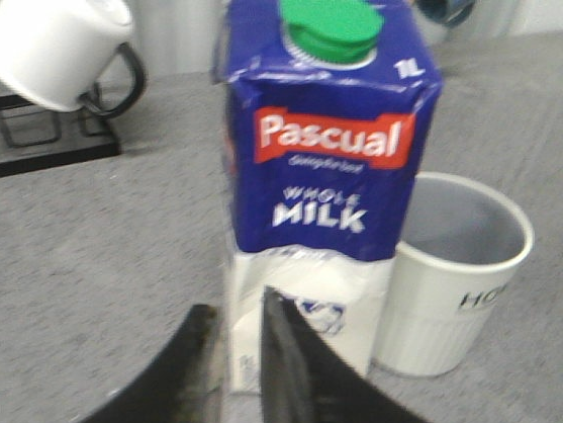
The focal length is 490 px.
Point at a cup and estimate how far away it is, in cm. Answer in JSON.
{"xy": [452, 284], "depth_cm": 23.5}
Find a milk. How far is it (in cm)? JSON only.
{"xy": [331, 182], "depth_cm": 18.8}
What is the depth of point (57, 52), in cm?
36.3
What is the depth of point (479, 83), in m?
0.65
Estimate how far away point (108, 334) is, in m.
0.31
